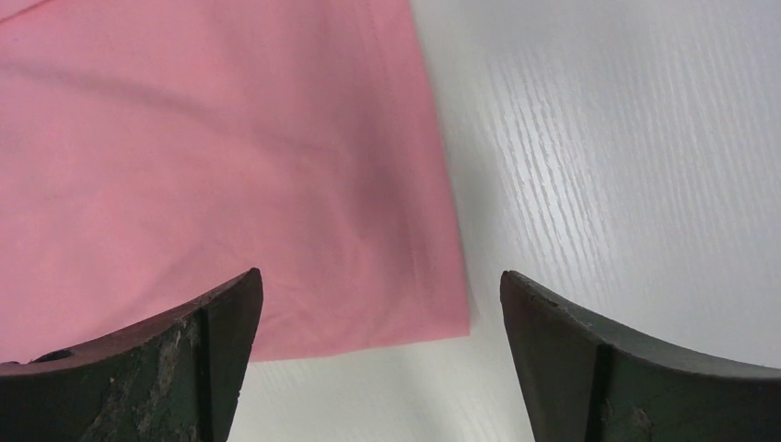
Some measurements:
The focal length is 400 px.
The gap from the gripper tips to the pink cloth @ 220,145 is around 107 millimetres.
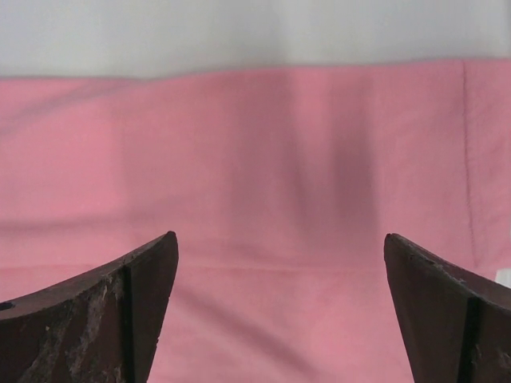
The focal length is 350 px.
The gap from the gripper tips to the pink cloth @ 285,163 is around 73 millimetres.
